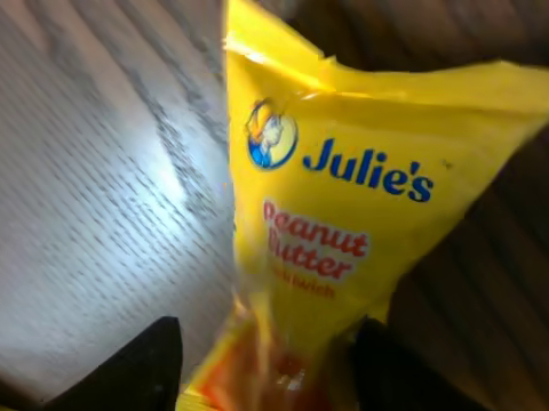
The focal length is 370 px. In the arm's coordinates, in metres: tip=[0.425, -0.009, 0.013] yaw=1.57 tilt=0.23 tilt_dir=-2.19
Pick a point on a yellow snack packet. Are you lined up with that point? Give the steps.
Yellow snack packet: pixel (371, 152)
Where the gripper would land: (276, 290)
Offset right in the picture ≈ 0.022 m
Offset up in the picture ≈ 0.051 m
Picture right, in the arm's axes = (cos(yaw), sin(yaw)) = (cos(1.57), sin(1.57)) = (0.001, 1.000)
Picture up, in the arm's axes = (-sin(yaw), cos(yaw)) = (-1.000, 0.001)
Move = offset right · picture right + offset up · picture up = 0.022 · (0.001, 1.000) + 0.051 · (-1.000, 0.001) = (-0.051, 0.022) m
New position = tip + move = (0.425, -0.009) + (-0.051, 0.022) = (0.374, 0.013) m
Length of the move = √((-0.051)² + 0.022²) = 0.056 m
Lined up (within 0.02 m)? 0.056 ≥ 0.02, so no
